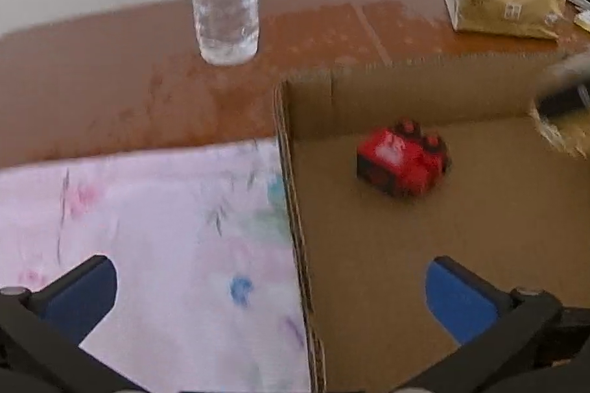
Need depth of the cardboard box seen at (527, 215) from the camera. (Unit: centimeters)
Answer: ~29.6 centimetres
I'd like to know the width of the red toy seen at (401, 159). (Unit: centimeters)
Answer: ~5.6 centimetres
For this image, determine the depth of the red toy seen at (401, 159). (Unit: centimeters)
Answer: ~30.2 centimetres
